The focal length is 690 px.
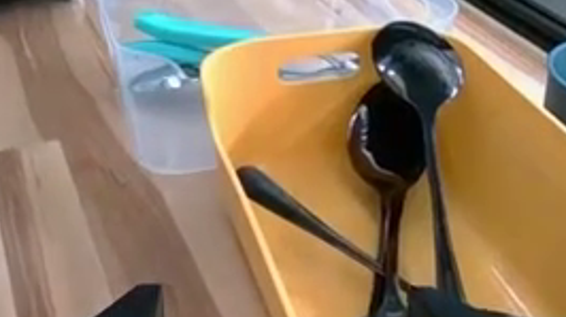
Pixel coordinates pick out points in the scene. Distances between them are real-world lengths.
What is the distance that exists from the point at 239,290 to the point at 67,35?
0.971ft

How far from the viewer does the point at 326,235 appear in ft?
1.070

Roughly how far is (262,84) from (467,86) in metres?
0.103

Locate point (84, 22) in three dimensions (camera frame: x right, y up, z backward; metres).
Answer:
(-0.160, 0.109, -0.547)

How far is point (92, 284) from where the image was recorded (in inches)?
12.77

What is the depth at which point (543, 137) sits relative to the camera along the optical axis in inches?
12.27

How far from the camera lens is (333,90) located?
1.245ft

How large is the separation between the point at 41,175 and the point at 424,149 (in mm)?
213

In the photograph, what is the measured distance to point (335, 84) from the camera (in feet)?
1.241

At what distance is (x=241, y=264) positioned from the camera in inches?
13.37

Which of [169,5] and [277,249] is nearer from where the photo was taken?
[277,249]

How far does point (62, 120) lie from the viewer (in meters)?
0.434

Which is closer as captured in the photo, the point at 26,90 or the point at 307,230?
the point at 307,230

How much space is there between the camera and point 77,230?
35.3 centimetres

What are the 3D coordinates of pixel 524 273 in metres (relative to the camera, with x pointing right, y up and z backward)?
(0.111, -0.054, -0.327)

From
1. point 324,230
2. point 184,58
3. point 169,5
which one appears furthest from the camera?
point 169,5

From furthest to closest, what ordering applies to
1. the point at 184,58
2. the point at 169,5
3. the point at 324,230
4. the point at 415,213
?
the point at 169,5, the point at 184,58, the point at 415,213, the point at 324,230

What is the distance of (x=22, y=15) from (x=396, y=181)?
358mm

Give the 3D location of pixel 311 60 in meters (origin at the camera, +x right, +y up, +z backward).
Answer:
(0.014, 0.051, -0.370)

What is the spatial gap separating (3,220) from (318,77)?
0.184 m

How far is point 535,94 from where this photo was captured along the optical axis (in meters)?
0.486

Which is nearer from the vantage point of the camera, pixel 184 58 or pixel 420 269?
pixel 420 269
